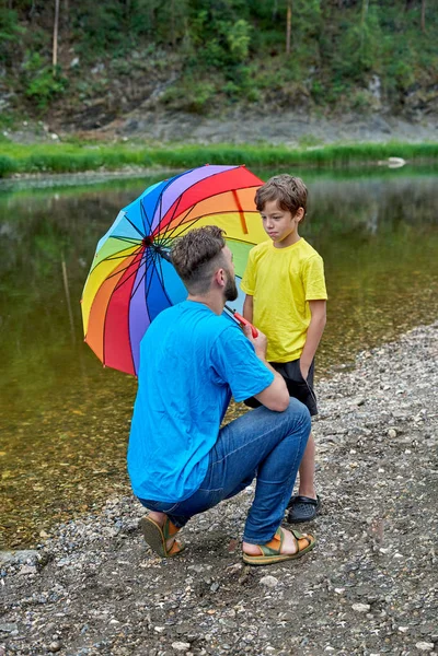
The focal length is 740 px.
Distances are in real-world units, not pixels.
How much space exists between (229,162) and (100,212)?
1595 centimetres

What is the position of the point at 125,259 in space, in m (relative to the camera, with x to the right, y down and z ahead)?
(-0.66, -0.48, 5.21)

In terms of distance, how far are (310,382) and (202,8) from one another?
60.4 m

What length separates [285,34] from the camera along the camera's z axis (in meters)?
62.0

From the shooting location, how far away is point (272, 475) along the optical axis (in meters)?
4.29

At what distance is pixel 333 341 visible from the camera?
34.9ft

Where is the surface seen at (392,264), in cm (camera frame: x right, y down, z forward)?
(394, -145, 1673)

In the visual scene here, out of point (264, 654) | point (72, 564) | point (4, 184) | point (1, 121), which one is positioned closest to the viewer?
point (264, 654)

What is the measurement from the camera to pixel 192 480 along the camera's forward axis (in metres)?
4.04

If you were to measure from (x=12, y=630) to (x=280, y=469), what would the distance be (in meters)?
1.70

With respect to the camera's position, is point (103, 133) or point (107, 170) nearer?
point (107, 170)

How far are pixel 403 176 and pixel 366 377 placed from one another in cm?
3457

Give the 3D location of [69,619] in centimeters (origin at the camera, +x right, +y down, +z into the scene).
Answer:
(-81, 158, 401)

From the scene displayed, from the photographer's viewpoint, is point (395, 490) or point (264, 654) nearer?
point (264, 654)

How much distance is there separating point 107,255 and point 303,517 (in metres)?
2.23

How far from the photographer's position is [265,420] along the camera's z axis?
4180mm

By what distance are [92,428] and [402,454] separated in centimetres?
330

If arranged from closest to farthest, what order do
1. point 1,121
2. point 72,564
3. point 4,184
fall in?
point 72,564
point 4,184
point 1,121

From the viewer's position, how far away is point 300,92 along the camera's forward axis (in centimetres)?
5809

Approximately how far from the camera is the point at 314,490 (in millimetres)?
5082

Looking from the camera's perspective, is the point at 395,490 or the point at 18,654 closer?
the point at 18,654

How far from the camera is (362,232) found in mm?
22078

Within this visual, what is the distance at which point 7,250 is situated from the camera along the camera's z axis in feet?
61.3
